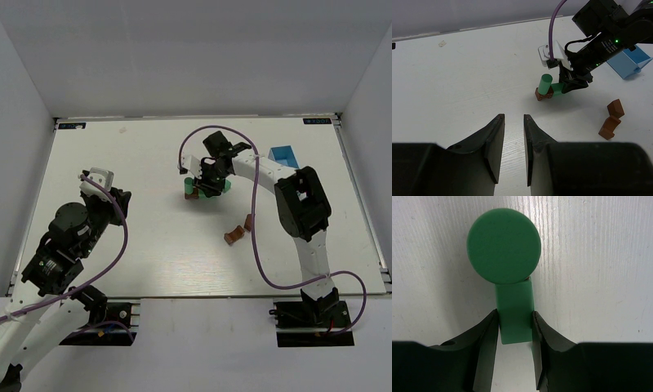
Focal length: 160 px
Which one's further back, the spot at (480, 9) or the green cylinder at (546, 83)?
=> The spot at (480, 9)
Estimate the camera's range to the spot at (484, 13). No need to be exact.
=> 63 cm
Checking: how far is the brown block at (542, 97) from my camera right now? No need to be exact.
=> 46 cm
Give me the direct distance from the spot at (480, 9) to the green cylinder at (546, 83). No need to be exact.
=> 43 cm
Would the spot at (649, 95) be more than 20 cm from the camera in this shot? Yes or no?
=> Yes
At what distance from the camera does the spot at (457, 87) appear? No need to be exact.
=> 48 cm
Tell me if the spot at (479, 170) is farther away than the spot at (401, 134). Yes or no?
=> No
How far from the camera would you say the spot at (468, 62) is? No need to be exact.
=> 53 cm
